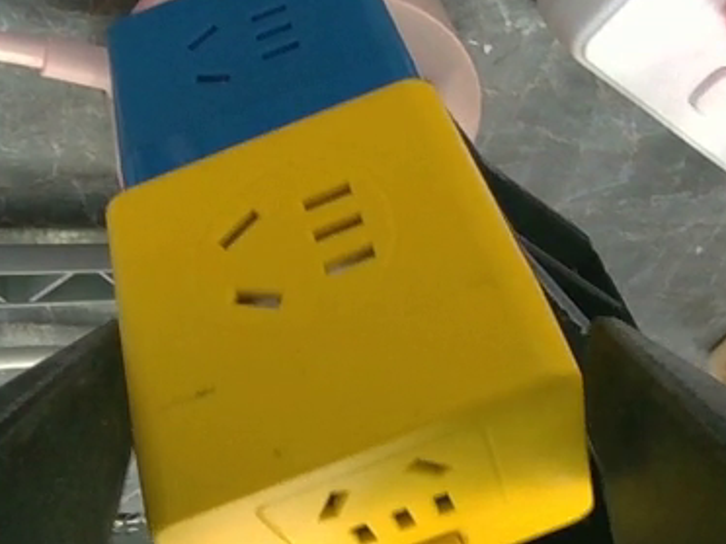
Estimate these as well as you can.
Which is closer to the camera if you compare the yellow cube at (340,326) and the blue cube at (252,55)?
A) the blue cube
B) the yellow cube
B)
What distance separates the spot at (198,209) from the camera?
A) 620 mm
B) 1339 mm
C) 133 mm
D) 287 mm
C)
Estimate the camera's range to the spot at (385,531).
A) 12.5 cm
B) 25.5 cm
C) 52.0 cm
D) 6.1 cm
A)
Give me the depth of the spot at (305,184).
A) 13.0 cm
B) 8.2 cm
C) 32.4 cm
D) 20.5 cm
A)
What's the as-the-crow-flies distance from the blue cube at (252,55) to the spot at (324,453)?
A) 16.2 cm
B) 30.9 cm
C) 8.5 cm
C)
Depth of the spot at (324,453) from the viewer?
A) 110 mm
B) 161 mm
A)
